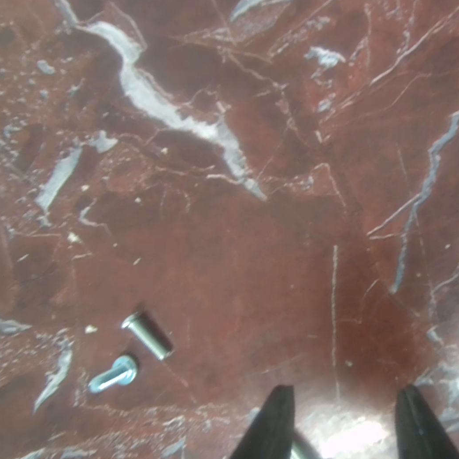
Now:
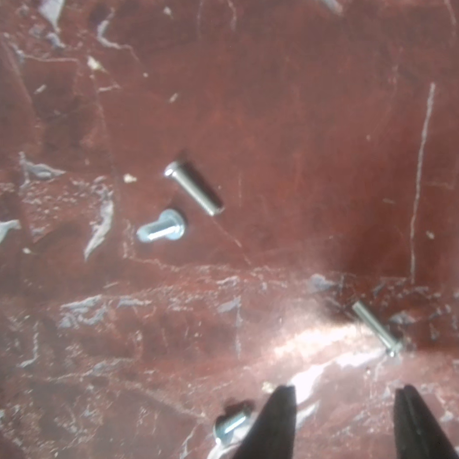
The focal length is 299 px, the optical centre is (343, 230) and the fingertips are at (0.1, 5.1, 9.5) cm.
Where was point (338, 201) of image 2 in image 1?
[271, 339]
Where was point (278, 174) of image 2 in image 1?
[221, 319]
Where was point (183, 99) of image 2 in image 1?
[144, 262]
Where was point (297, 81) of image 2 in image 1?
[236, 246]
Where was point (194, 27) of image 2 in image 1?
[158, 211]
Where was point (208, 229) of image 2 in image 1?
[158, 372]
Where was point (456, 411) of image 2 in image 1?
out of view
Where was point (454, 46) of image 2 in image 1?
[346, 220]
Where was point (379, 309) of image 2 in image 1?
[313, 438]
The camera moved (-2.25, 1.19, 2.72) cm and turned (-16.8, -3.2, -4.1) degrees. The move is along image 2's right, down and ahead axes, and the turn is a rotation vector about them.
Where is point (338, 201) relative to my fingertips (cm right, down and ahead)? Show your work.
Same point in image 1: (271, 339)
Lens distortion: small
Without the rotation = (271, 339) rotated by (16.8, 3.2, 4.1) degrees = (288, 242)
Shift in x = 288 - 338 = -50 px
Pixels from centre = 288 - 343 = -55 px
Depth = (focal length · move right - pixels from centre · move ahead) / shift = (299 · (-2.25) - (-55) · 2.72) / (-50) = (-672.75 - (-149.6)) / (-50) = -523.15 / (-50) = 10.5 cm
Right of the camera = (x - centre x) · depth / focal length = (338 - 343) · 10.5 / 299 = -0.2 cm
Down from the camera = (y - centre y) · depth / focal length = (201 - 230) · 10.5 / 299 = -1.0 cm
Offset = (right, down, depth) - fingertips = (-0.2, -1.0, 10.5) - (0.1, 5.1, 9.5) = (-0.3, -6.1, 1.0) cm
Between the fingers? no
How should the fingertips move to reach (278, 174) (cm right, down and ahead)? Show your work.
Same point in image 1: (221, 319)
Lens distortion: small, but non-square pixels can throw off triangulation
Depth ≈ 10.7 cm
Right of the camera = (x - centre x) · depth / focal length = (278 - 343) · 10.7 / 299 = -2.3 cm
Down from the camera = (y - centre y) · depth / focal length = (174 - 230) · 10.7 / 299 = -2.0 cm
Offset = (right, down, depth) - fingertips = (-2.3, -2.0, 10.7) - (0.1, 5.1, 9.5) = (-2.4, -7.1, 1.2) cm
Between the fingers? no
